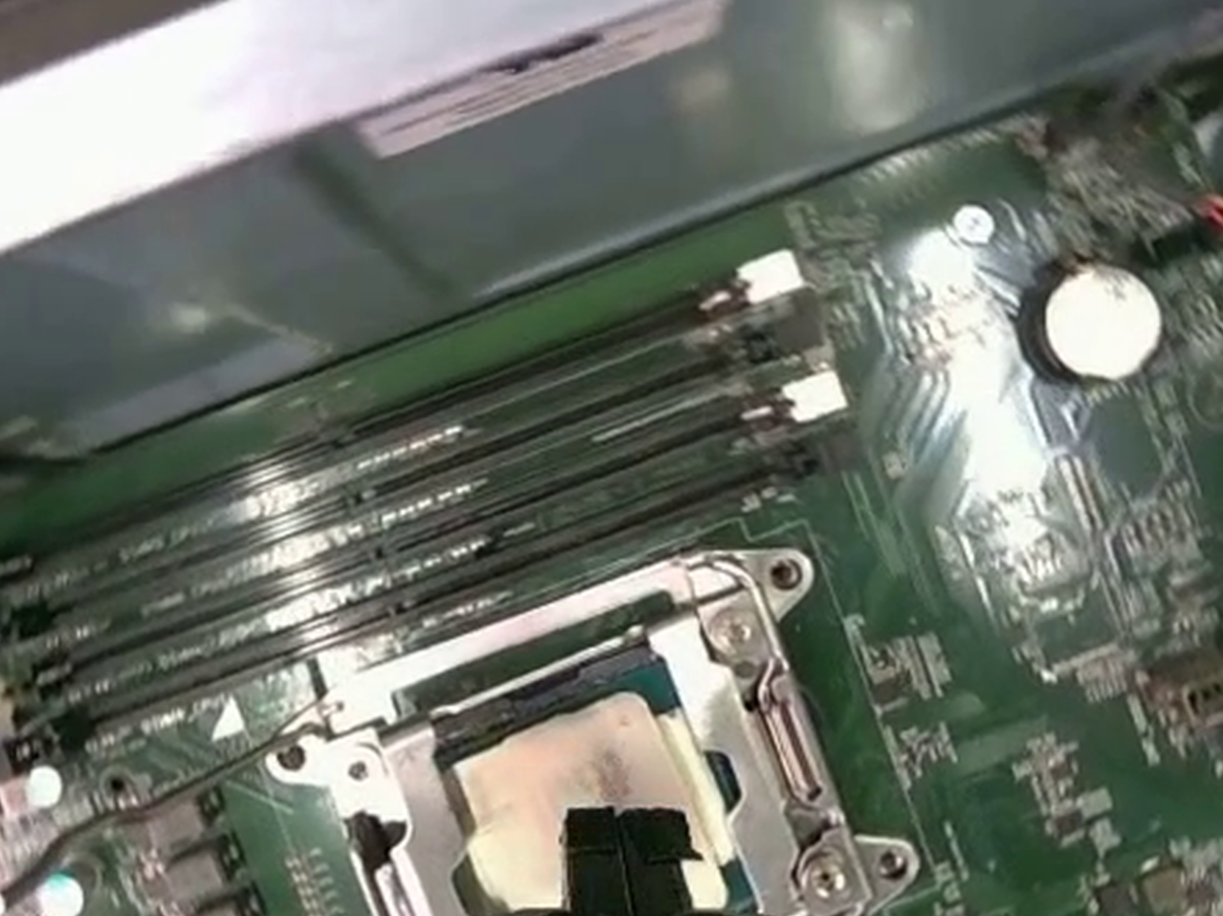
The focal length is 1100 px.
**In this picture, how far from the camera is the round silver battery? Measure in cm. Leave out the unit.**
18.9

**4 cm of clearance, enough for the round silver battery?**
Yes.

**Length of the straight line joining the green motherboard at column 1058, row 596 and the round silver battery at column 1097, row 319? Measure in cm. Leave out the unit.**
4.9

